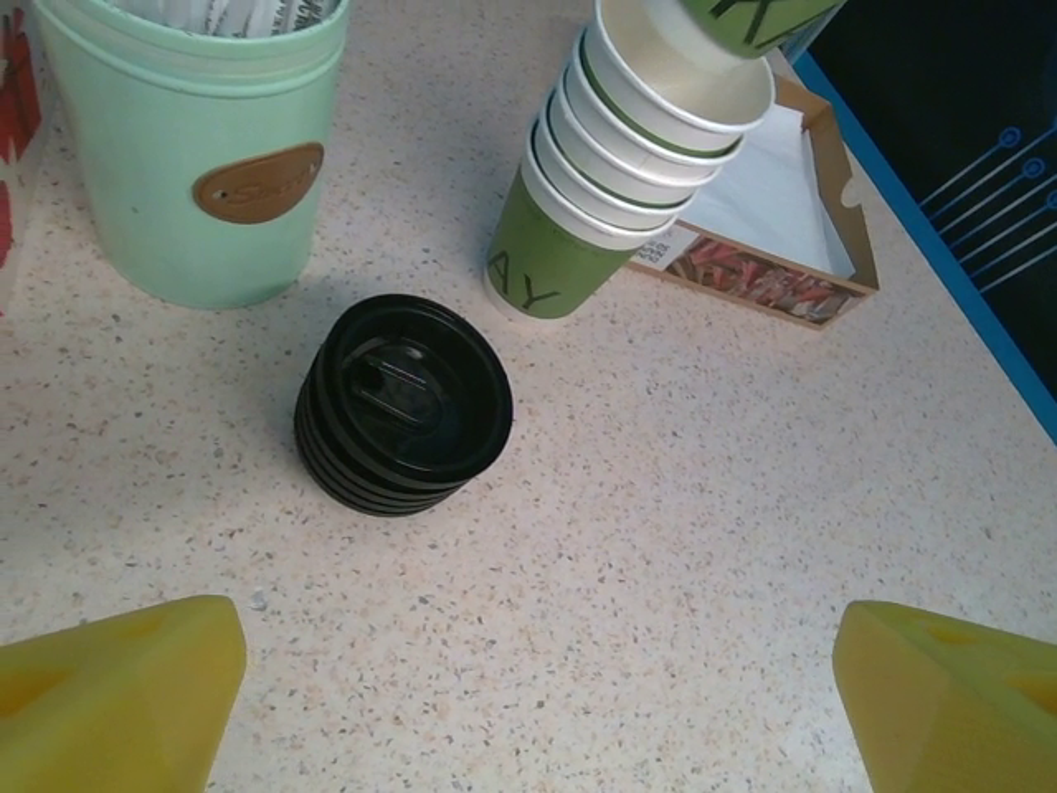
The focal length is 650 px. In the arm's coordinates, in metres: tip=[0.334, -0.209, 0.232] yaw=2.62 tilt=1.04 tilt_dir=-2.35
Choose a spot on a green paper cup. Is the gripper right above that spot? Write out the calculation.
Green paper cup: at (552, 255)
Spot straight below the gripper: (333, 711)
Offset right in the image ≈ 0.067 m
Offset up in the image ≈ 0.210 m
Image right, in the arm's axes = (cos(yaw), sin(yaw)) = (cos(2.62), sin(2.62)) = (-0.867, 0.498)
Image up, in the arm's axes = (-sin(yaw), cos(yaw)) = (-0.498, -0.867)
Move = offset right · image right + offset up · image up = 0.067 · (-0.867, 0.498) + 0.210 · (-0.498, -0.867) = (-0.163, -0.149) m
Goal = tip + move = (0.334, -0.209) + (-0.163, -0.149) = (0.171, -0.358) m
Length of the move = √((-0.163)² + (-0.149)²) = 0.221 m
Lined up (within 0.02 m)? 0.221 ≥ 0.02, so no
